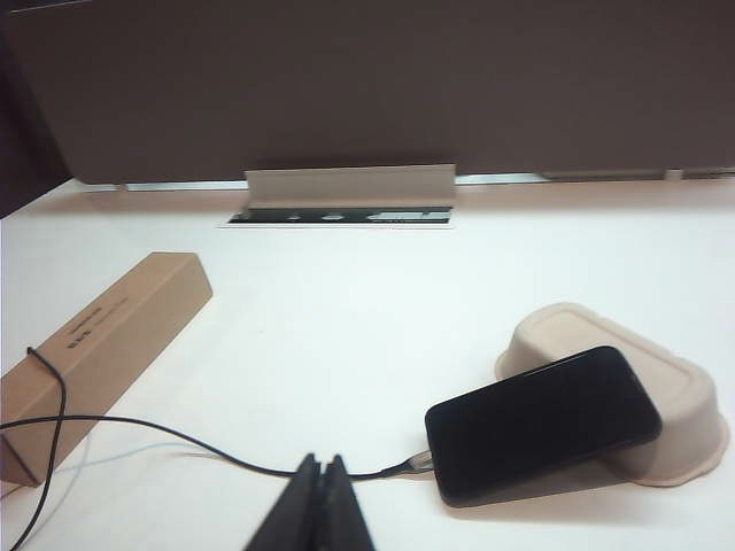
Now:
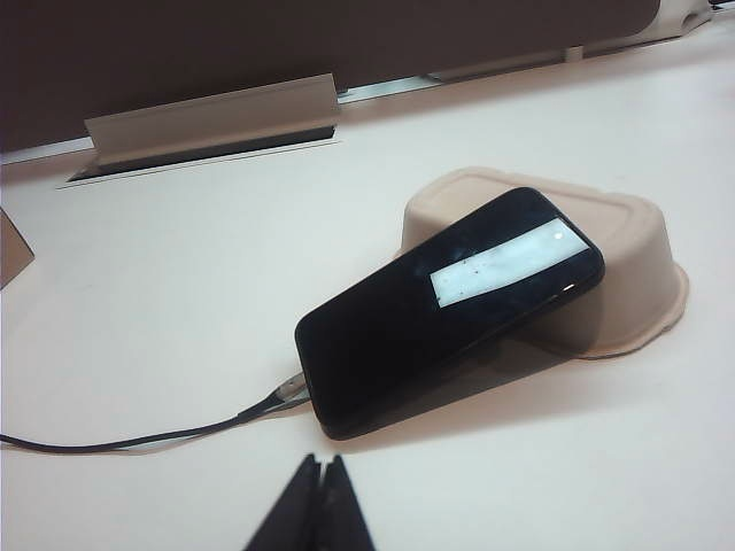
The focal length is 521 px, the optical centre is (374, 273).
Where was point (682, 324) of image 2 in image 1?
[717, 471]
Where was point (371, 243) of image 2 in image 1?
[479, 341]
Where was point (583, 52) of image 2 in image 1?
[682, 174]
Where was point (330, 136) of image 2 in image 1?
[446, 220]
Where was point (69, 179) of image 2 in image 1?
[228, 220]
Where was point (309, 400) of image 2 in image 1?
[432, 470]
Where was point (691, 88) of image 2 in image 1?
out of view
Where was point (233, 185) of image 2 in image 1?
[365, 256]
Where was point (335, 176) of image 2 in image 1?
[451, 265]
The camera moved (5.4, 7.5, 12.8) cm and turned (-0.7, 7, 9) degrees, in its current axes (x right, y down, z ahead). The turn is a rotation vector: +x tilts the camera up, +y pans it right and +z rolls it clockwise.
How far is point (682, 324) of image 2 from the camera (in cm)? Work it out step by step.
Match in image 1: (717, 471)
Lens distortion: small
With the camera's turn undone = (717, 471) rotated by (0.7, -7, -9) degrees = (655, 403)
Shift in y = 403 - 324 = 79 px
Pixels from centre = 403 - 273 = 130 px
Depth = (focal length * move down - pixels from centre * move ahead) / shift = (521 * 7.5 - 130 * 12.8) / 79 = (3907.5 - 1664) / 79 = 2243.5 / 79 = 28.4 cm
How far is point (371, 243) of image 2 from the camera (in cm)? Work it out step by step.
Match in image 1: (479, 341)
Lens distortion: small
With the camera's turn undone = (479, 341) rotated by (0.7, -7, -9) degrees = (423, 321)
Shift in y = 321 - 243 = 78 px
Pixels from centre = 321 - 273 = 48 px
Depth = (focal length * move down - pixels from centre * move ahead) / shift = (521 * 7.5 - 48 * 12.8) / 78 = (3907.5 - 614.4) / 78 = 3293.1 / 78 = 42.2 cm
